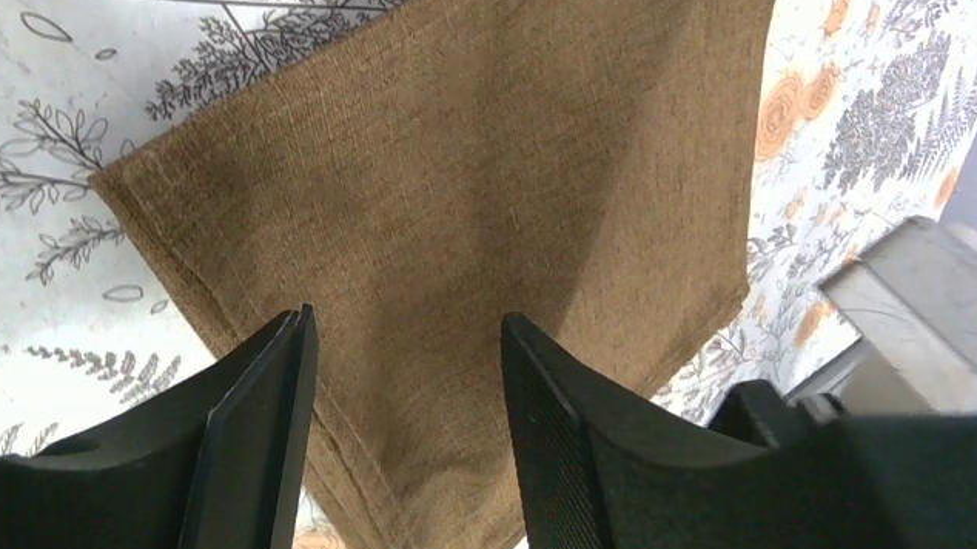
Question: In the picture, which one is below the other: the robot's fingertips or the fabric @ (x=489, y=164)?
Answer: the robot's fingertips

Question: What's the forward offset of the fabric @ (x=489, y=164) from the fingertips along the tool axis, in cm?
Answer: 6.3 centimeters

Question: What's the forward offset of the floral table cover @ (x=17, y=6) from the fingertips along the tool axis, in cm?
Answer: 2.5 centimeters

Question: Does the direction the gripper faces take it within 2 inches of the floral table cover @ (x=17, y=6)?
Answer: no

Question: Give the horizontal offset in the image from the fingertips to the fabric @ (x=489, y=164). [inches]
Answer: right: 1.0 inches

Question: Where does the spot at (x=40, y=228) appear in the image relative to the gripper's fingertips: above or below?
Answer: above

